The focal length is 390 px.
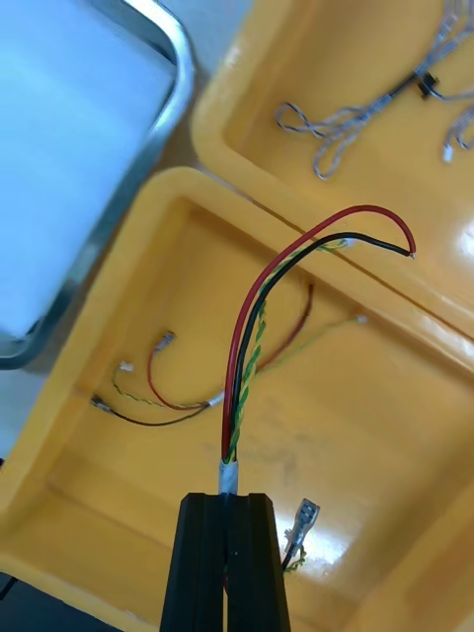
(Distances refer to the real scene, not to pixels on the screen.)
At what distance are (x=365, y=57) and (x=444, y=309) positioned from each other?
164 mm

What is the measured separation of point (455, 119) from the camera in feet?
0.814

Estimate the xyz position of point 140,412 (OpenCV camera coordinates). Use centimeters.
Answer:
(-7.0, 7.7, 30.9)

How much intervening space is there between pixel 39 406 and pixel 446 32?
0.340m

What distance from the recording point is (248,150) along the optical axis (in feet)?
0.846

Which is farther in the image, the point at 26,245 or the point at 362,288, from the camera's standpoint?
the point at 26,245

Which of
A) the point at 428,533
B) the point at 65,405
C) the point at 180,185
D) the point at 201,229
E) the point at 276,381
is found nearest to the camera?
the point at 180,185

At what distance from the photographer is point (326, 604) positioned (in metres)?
0.350

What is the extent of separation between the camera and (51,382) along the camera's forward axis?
238 mm

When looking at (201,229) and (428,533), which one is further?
(428,533)

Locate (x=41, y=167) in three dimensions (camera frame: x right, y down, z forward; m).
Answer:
(-0.127, -0.101, 0.264)

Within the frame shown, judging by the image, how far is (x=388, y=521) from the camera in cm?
32.7

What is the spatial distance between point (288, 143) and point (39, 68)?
168 millimetres

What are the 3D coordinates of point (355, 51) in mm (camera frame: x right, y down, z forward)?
(79, -165, 241)

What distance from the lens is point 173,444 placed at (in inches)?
12.41

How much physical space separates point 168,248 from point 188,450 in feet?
0.533

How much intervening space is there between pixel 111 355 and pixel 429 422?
0.252 metres

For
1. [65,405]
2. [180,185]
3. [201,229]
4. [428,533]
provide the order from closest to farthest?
[180,185], [65,405], [201,229], [428,533]

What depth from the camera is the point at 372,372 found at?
0.295m

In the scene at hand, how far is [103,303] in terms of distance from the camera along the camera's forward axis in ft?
0.734

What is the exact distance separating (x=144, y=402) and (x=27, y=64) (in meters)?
0.246

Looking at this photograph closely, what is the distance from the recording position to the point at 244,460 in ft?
1.038

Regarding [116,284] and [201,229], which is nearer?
[116,284]
